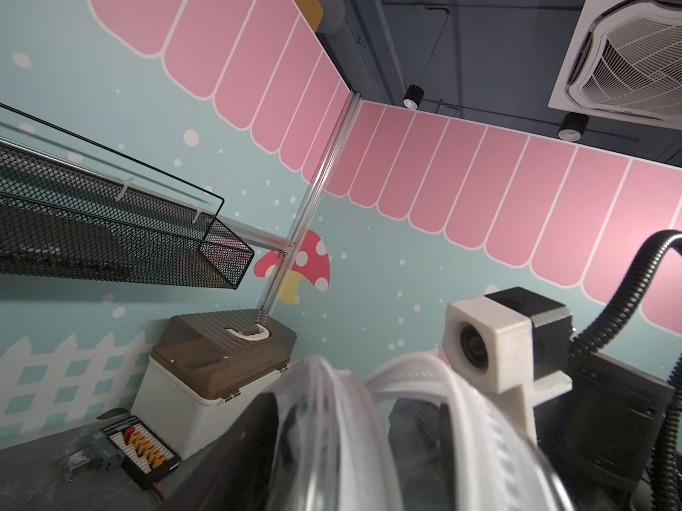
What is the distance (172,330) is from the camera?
61.7 centimetres

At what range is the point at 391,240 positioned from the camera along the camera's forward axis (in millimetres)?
805

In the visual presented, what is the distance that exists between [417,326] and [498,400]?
64.3 cm

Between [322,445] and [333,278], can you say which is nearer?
[322,445]

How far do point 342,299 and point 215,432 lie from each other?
41.6 cm

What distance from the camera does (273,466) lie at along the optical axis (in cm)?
7.3

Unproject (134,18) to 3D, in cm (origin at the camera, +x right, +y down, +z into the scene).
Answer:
(-31.8, -34.4, 44.9)

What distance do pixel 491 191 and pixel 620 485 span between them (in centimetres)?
67.4

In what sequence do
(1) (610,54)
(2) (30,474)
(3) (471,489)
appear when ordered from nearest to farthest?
(3) (471,489)
(2) (30,474)
(1) (610,54)

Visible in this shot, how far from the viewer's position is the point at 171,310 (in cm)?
68.5

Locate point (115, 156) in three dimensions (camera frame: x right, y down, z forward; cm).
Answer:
(-37.3, -15.5, 48.9)

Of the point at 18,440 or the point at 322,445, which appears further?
the point at 18,440

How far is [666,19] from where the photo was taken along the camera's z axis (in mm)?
1266

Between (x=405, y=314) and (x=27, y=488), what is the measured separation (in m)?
0.72

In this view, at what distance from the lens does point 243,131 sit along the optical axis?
67.1 cm

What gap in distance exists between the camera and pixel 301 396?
0.09m

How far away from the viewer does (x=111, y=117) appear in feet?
1.54

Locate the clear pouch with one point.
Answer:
(340, 443)
